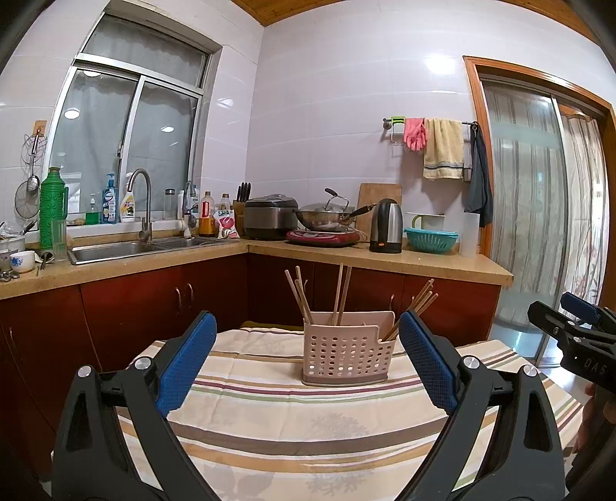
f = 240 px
**Question:** camera-to-point at column 292, row 187 minus camera-to-point at column 159, row 195? Measure in centimetres. Return JSON.
**Answer:** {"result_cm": 30}

**Question:** Distance, the point at column 308, row 73 to the point at column 260, row 153? Measure in centimetres. Return JSON.
**Answer:** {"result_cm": 76}

**Question:** Need to know if the point at column 264, row 226 is further from the camera than the point at column 260, row 153. Return JSON.
**Answer:** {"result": false}

